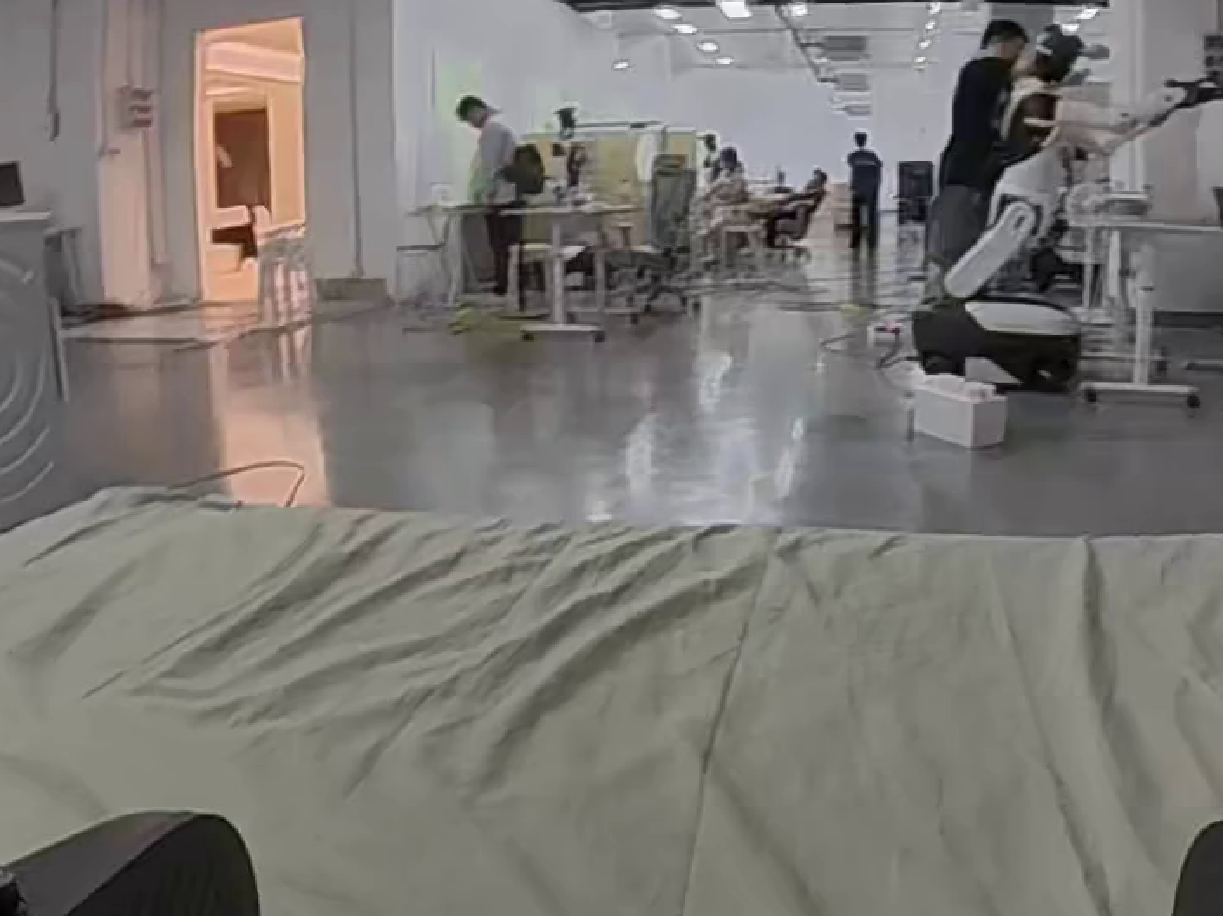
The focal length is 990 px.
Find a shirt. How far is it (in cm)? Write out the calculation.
Position in the image: (981, 89)
Endpoints: (965, 186), (987, 55)
Apparent size = √((987 − 965)² + (186 − 55)²) = 133 px
True size ≈ 59.3 cm
Depth = focal length × true size / apparent size = 990 × 59.3 / 133 = 441.4 cm
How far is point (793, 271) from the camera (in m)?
7.14
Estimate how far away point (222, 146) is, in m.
7.17
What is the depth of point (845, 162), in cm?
721.6
